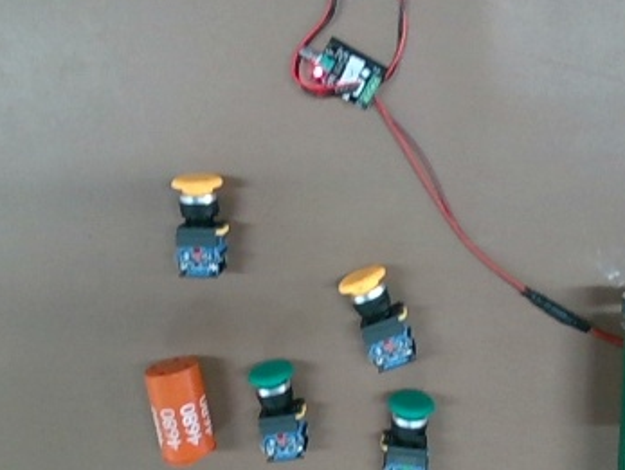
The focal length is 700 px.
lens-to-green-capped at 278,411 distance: 22.4 inches
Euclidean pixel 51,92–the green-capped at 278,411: 12.4 inches
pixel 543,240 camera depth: 21.1 inches
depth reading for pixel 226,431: 23.9 inches
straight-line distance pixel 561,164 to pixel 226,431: 14.0 inches
